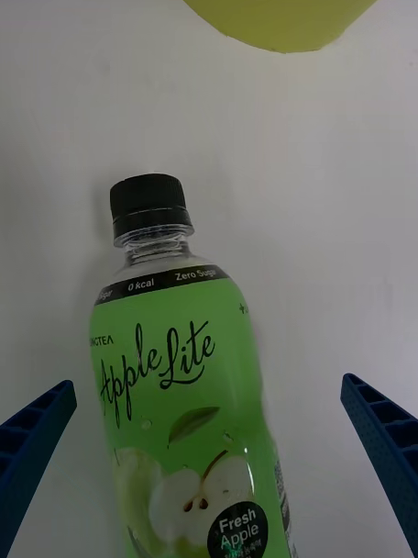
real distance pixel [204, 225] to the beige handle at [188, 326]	No beige handle in this image.
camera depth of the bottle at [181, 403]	11.2cm.
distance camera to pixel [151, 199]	13.6cm.
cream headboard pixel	No cream headboard visible.
